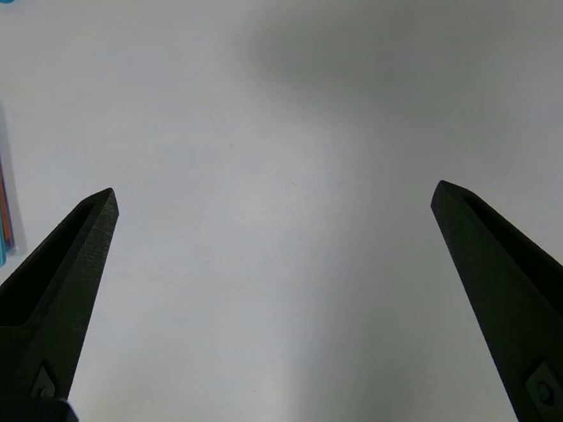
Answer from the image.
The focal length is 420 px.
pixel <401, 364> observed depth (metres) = 0.291
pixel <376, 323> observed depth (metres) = 0.284
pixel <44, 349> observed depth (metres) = 0.073
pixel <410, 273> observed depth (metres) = 0.272
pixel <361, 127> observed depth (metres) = 0.250
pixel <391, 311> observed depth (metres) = 0.281
